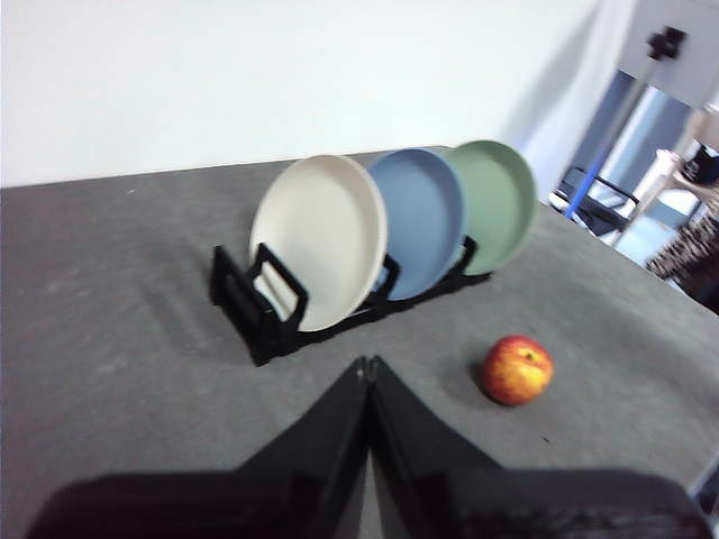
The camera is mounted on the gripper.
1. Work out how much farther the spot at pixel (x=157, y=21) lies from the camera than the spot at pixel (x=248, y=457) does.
That's about 21.1 cm.
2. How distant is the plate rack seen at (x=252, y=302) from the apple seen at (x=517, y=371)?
Looks like 29.3 cm.
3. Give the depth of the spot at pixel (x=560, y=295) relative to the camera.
It's roughly 80.5 cm from the lens.
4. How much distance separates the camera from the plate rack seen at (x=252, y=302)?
It's about 52.7 cm away.
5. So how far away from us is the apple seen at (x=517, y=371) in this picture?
55.4 cm or so.
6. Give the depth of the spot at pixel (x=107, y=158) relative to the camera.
It's 74.3 cm away.
